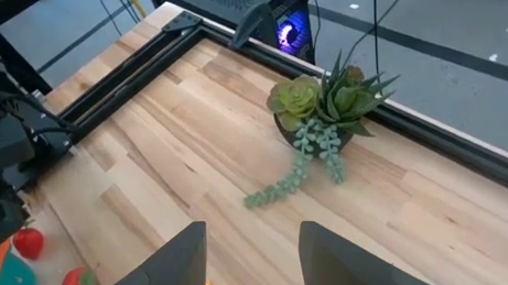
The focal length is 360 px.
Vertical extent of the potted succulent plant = 0.10 m
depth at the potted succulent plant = 0.39 m
